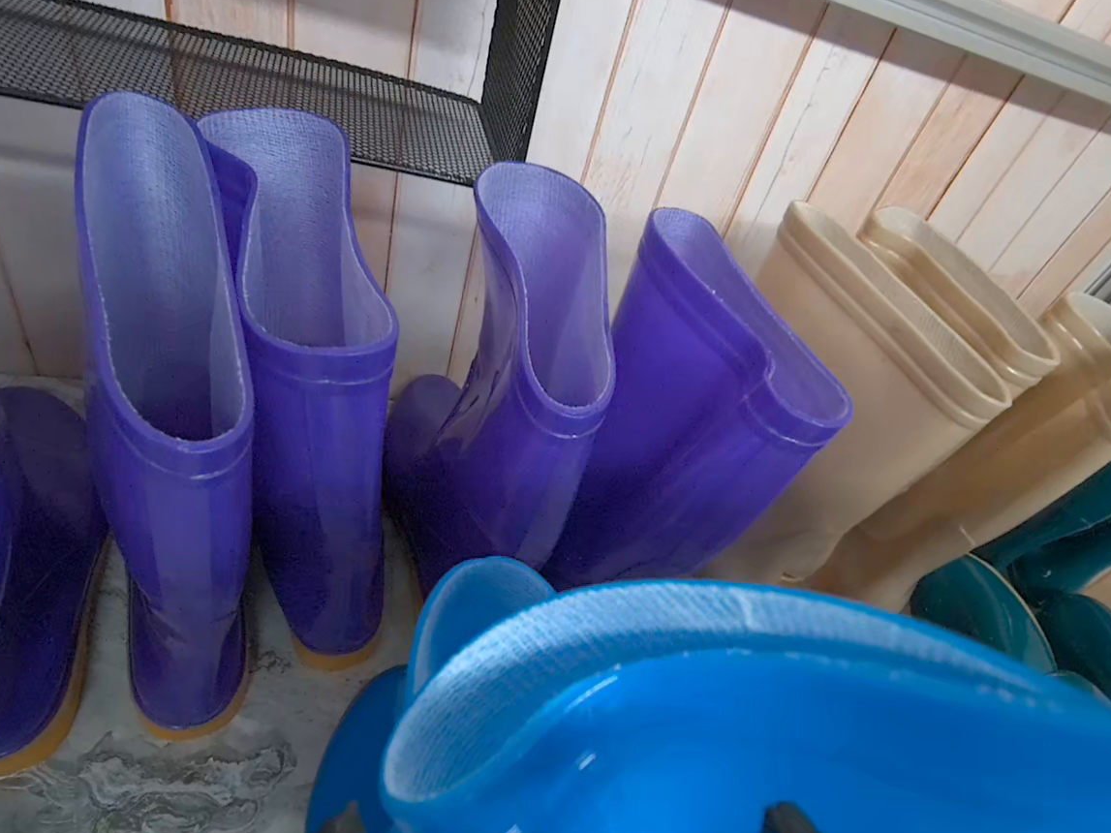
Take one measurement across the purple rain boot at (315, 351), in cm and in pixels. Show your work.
True span ≈ 27.6 cm
Edge pixels: (282, 109), (358, 660)
Span in pixels = √((358 - 282)² + (660 - 109)²) = 556 px
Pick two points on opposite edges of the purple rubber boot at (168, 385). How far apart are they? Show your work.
True span ≈ 28.0 cm
Edge pixels: (153, 100), (188, 736)
Span in pixels = √((188 - 153)² + (736 - 100)²) = 637 px
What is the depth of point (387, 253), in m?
0.502
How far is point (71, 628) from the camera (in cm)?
34.4
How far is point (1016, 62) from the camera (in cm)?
47.6
